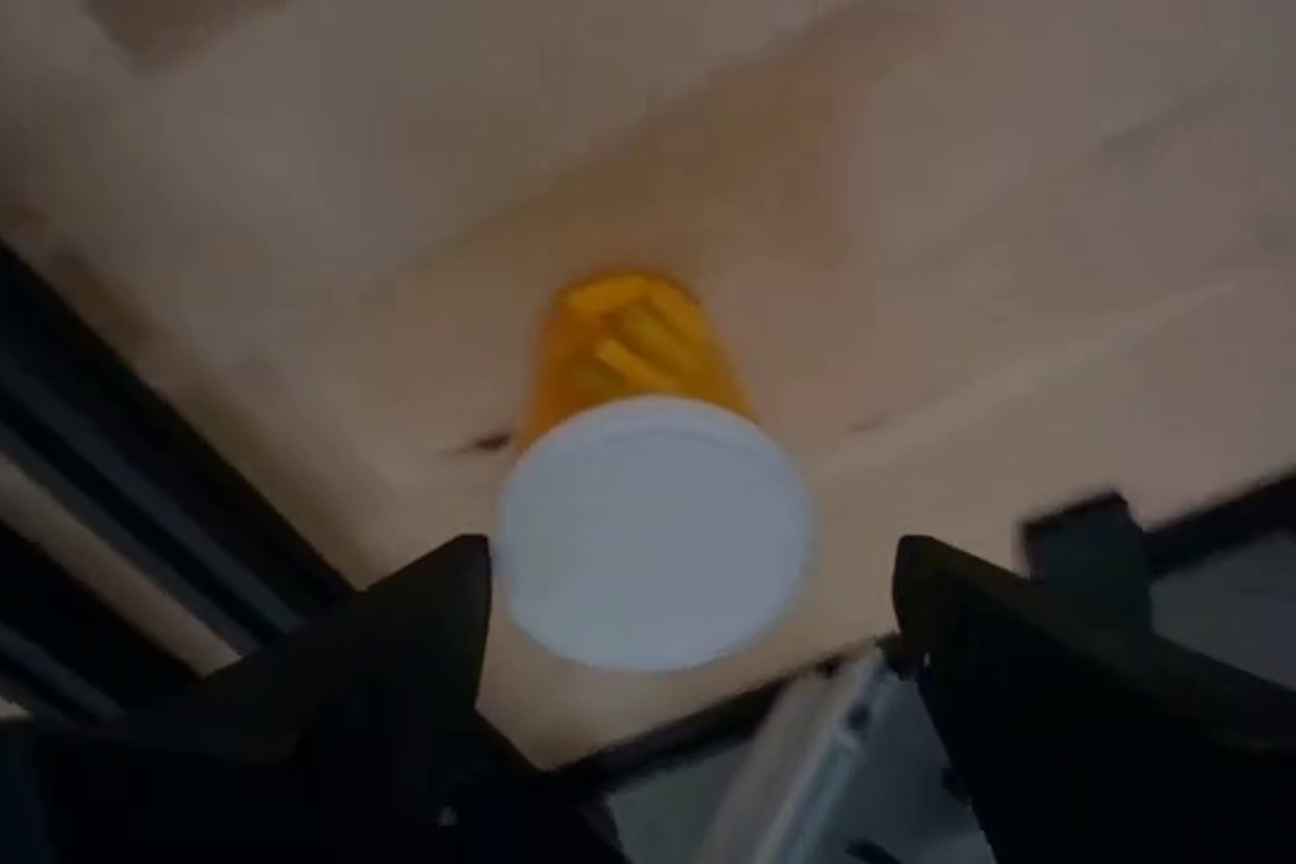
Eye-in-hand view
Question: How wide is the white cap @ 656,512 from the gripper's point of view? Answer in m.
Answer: It's about 0.045m across.

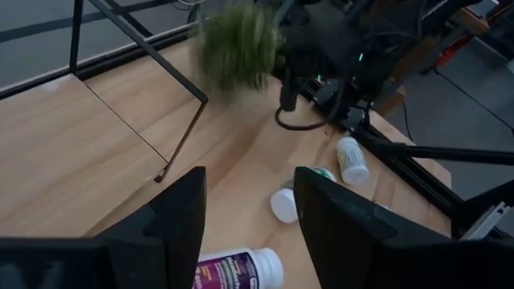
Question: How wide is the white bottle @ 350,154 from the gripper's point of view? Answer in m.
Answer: It's about 0.050m across.

